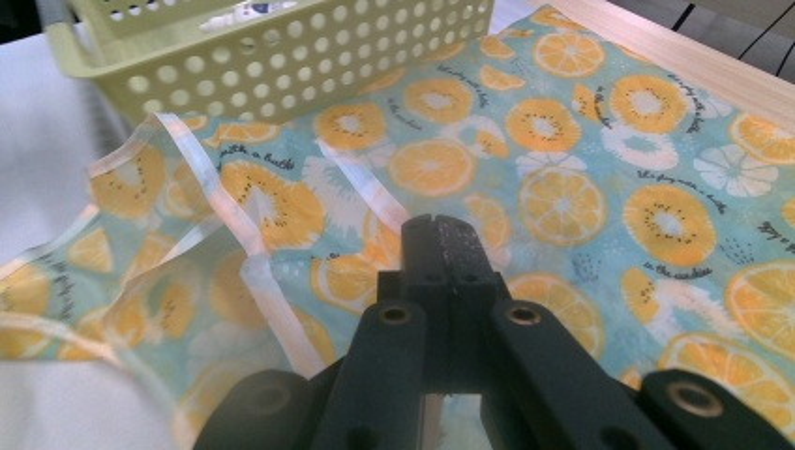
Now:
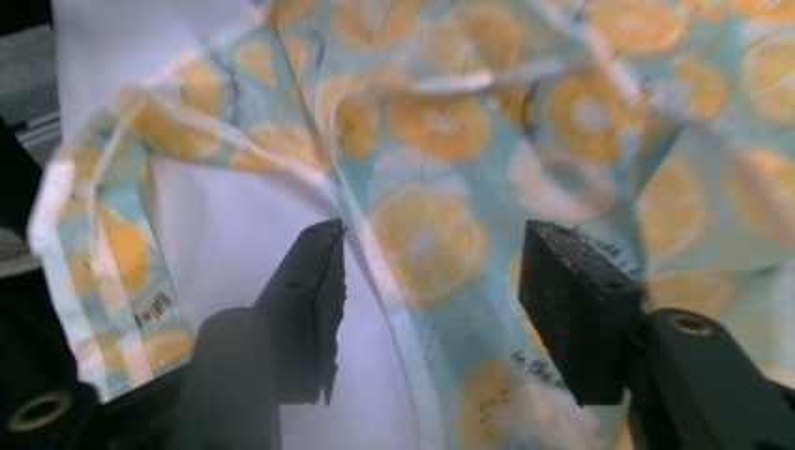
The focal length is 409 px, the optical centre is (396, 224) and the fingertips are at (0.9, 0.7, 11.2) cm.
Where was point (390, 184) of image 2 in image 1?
[206, 363]
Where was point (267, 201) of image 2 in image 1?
[96, 391]
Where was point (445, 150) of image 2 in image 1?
[259, 321]
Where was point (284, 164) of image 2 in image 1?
[109, 352]
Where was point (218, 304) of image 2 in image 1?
out of view
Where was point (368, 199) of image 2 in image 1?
[187, 379]
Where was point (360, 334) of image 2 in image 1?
out of view
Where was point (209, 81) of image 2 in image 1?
[34, 281]
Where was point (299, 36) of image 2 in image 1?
[141, 210]
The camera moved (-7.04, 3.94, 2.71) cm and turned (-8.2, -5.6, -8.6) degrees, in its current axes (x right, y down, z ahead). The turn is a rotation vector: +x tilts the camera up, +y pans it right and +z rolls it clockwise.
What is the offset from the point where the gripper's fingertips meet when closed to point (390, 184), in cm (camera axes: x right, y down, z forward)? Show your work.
In image 1: (206, 363)
Lens distortion: small
Without the rotation = (206, 363) rotated by (8.2, 5.6, 8.6) degrees = (245, 272)
Disparity in x = 245 - 390 = -145 px
Pixels from centre = 245 - 396 = -151 px
Depth = (focal length × move right - pixels from centre × move ahead) / disparity = (409 × (-7.04) - (-151) × 2.71) / (-145) = (-2879.36 - (-409.21)) / (-145) = -2470.15 / (-145) = 17.0 cm
Right of the camera = (x - centre x) × depth / focal length = (390 - 396) × 17.0 / 409 = -0.2 cm
Down from the camera = (y - centre y) × depth / focal length = (184 - 224) × 17.0 / 409 = -1.7 cm
Offset = (right, down, depth) - fingertips = (-0.2, -1.7, 17.0) - (0.9, 0.7, 11.2) = (-1.1, -2.4, 5.8) cm
Would the fingertips close on that exact spot? no
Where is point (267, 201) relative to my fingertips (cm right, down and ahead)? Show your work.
In image 1: (96, 391)
Lens distortion: small
Without the rotation = (96, 391) rotated by (8.2, 5.6, 8.6) degrees = (148, 280)
Disparity in x = 148 - 267 = -119 px
Pixels from centre = 148 - 396 = -248 px
Depth = (focal length × move right - pixels from centre × move ahead) / disparity = (409 × (-7.04) - (-248) × 2.71) / (-119) = (-2879.36 - (-672.08)) / (-119) = -2207.28 / (-119) = 18.5 cm
Right of the camera = (x - centre x) × depth / focal length = (267 - 396) × 18.5 / 409 = -5.8 cm
Down from the camera = (y - centre y) × depth / focal length = (201 - 224) × 18.5 / 409 = -1.0 cm
Offset = (right, down, depth) - fingertips = (-5.8, -1.0, 18.5) - (0.9, 0.7, 11.2) = (-6.7, -1.7, 7.3) cm
Would the fingertips close on that exact spot? no
